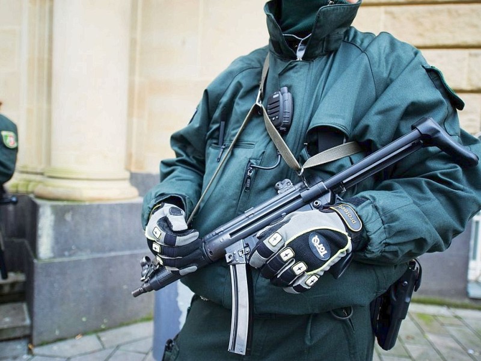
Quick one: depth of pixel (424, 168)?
1073 mm
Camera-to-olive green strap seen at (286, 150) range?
1087 mm
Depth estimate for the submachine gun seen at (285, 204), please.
1092 mm
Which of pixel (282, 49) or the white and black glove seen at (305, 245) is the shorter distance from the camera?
the white and black glove seen at (305, 245)
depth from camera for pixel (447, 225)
1026 mm
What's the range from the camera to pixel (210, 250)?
1129 mm
